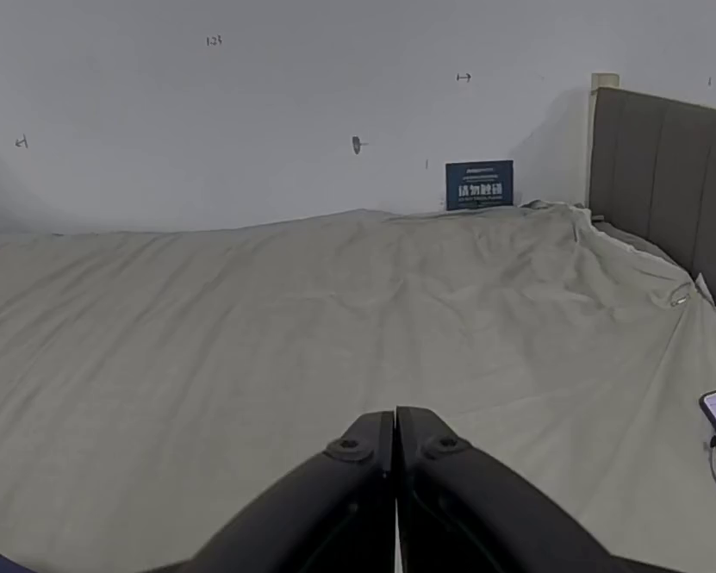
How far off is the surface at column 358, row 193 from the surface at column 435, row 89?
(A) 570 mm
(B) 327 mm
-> B
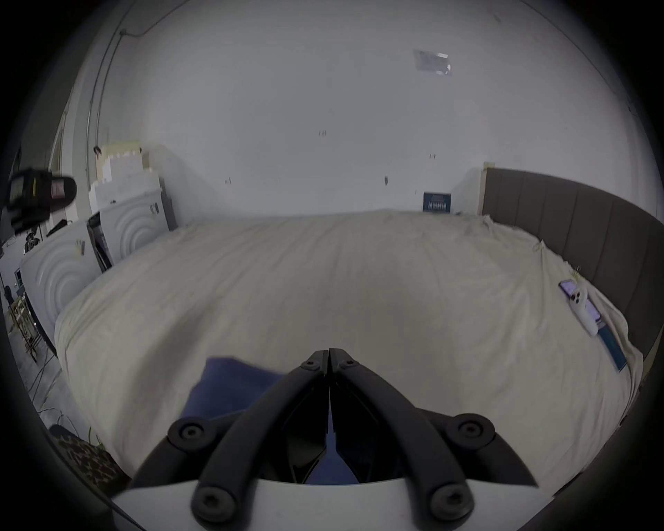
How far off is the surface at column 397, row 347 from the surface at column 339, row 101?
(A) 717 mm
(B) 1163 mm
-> B
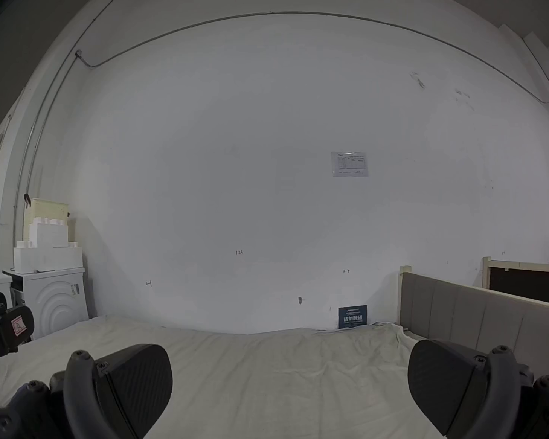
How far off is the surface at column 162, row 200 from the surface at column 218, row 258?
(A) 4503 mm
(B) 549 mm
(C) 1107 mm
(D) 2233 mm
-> B
